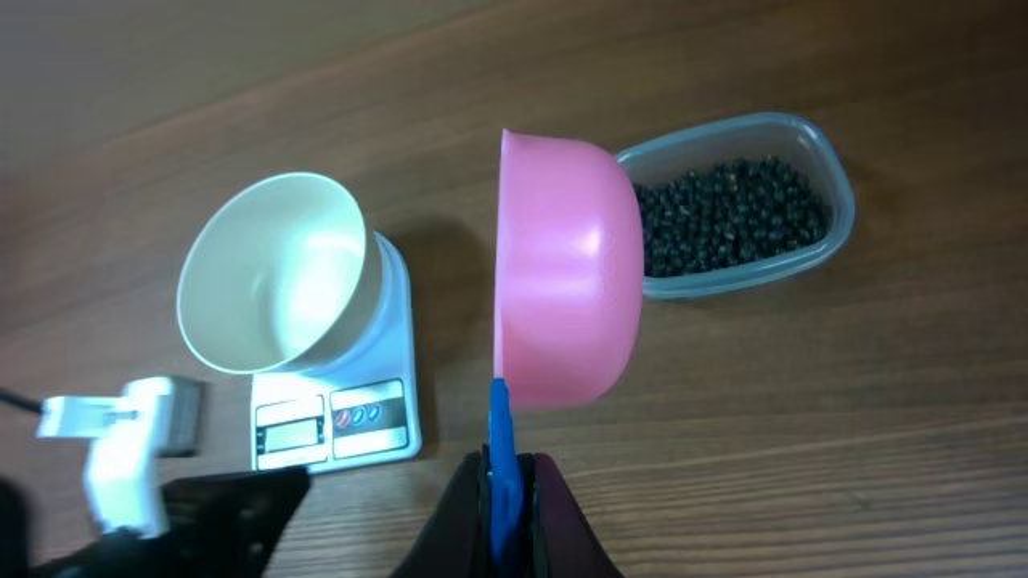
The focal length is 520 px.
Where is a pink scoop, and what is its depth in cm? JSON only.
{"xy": [569, 241], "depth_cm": 11.1}
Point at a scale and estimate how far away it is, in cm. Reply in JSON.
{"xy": [333, 411], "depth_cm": 42.8}
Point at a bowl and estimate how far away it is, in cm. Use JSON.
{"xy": [280, 281], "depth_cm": 46.7}
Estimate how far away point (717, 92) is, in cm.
46.2
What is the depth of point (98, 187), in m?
0.662
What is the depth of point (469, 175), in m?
0.505
